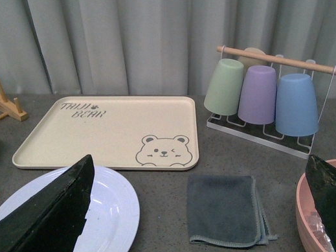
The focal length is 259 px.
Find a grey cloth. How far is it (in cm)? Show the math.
Pixel: (224, 211)
Edges: (186, 211), (263, 211)
Apparent size = 263 − 186 = 77 px
Physical size ≈ 12.3 cm
Distance from the camera = focal length × physical size ÷ apparent size = 259 × 12.3 ÷ 77 = 41.4 cm
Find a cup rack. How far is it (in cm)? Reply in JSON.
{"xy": [280, 59], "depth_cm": 52.7}
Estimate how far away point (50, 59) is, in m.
0.699
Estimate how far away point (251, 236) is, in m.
0.372
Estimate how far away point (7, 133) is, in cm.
61.6
